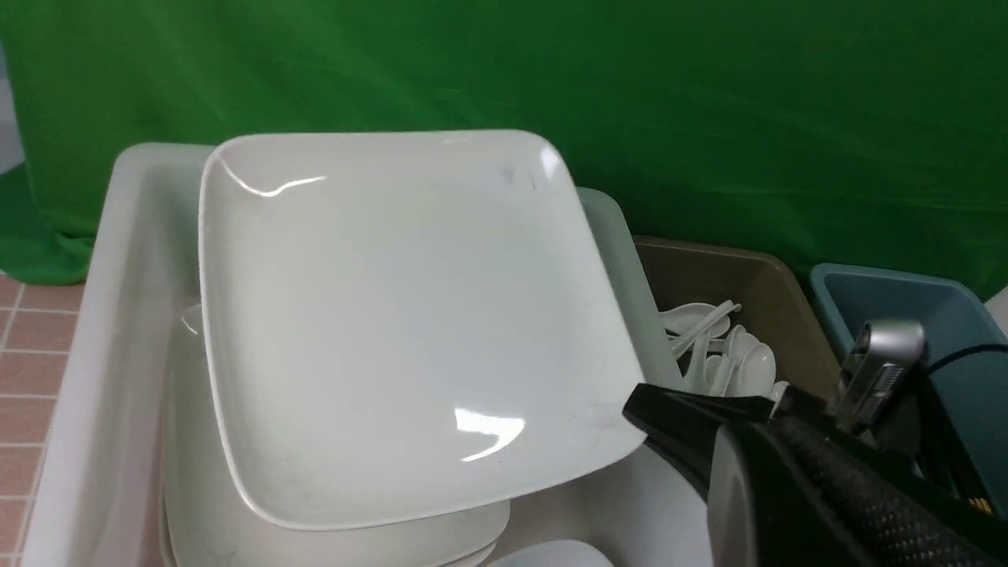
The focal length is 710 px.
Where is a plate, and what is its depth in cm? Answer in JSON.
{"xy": [425, 368], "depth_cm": 39.9}
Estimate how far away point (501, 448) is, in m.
0.389
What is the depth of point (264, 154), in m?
0.427
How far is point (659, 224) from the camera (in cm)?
69.4
